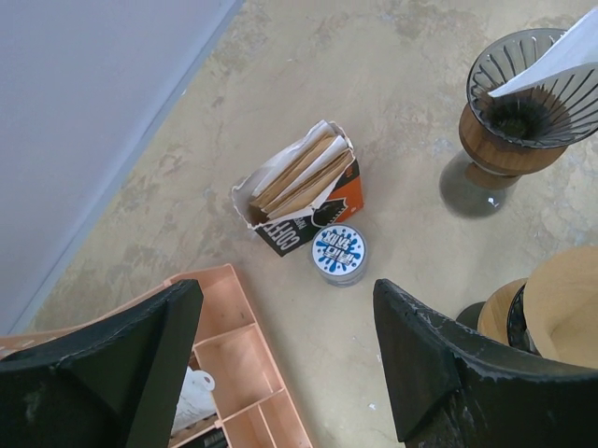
What distance separates pixel 303,341 from the camera, in m?
Around 0.456 metres.
Depth to pixel 119,176, please. I need it in m.
0.580 metres.
So which is further, pixel 306,95 or pixel 186,404?
Pixel 306,95, it's more distant.
